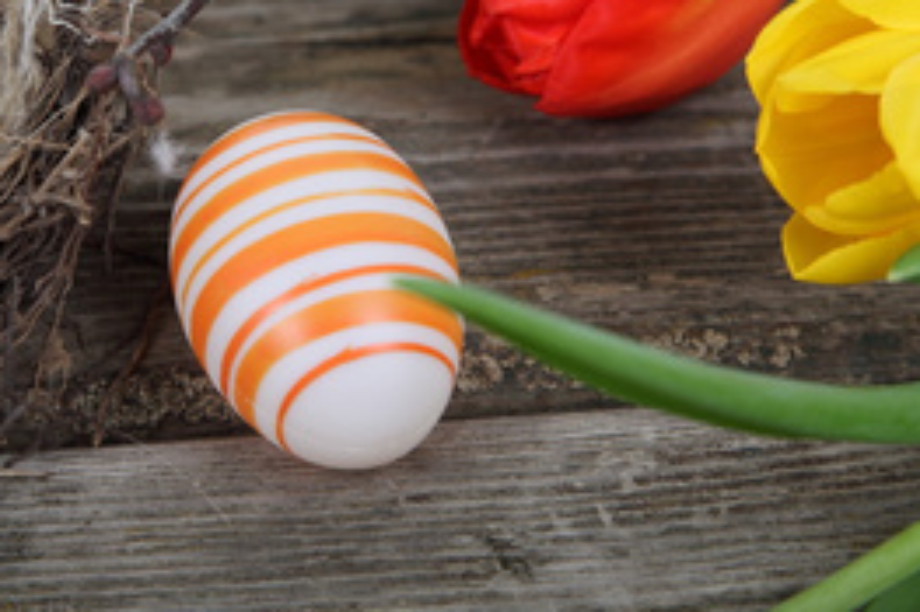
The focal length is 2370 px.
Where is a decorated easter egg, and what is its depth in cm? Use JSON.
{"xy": [316, 288], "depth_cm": 36.6}
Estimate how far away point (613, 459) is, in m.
0.392
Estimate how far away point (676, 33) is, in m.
0.410
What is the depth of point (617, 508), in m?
0.387
